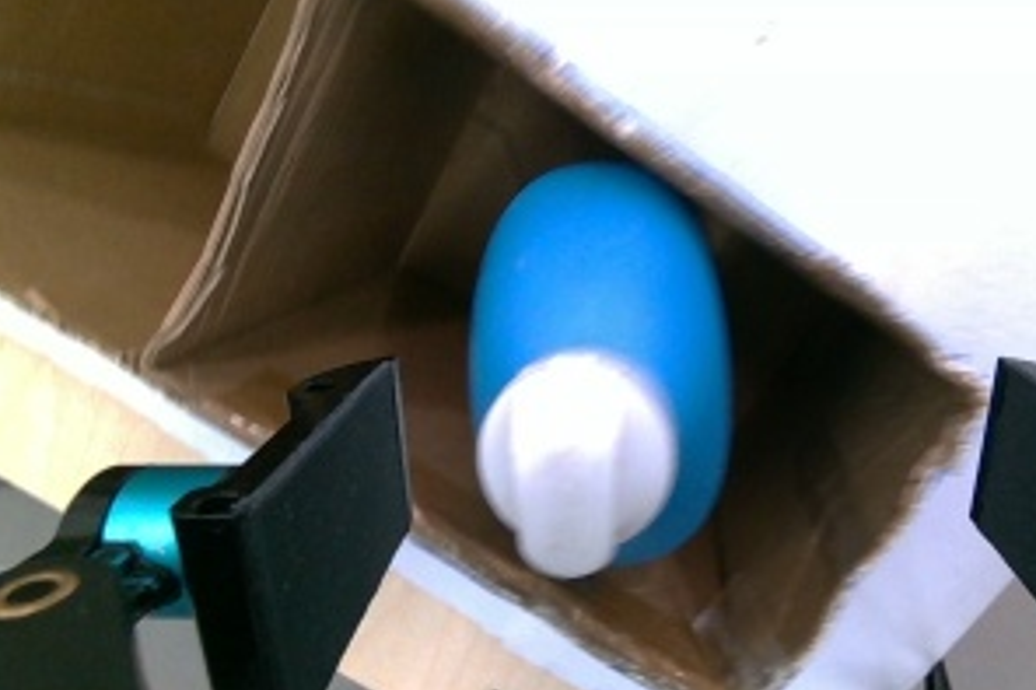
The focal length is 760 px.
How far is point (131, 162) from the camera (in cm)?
24.6
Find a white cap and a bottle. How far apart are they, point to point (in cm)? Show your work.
White cap: pixel (579, 443), depth ≈ 11.6 cm
Bottle: pixel (596, 306), depth ≈ 13.9 cm
Difference in the image plane ≈ 2.3 cm
Depth difference = 13.9 - 11.6 = 2.3 cm
Distance = √(difference in the image plane² + depth difference²) = √(2.3² + 2.3²) = 3.3 cm
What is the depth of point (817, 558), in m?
0.185
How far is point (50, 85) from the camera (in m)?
0.225
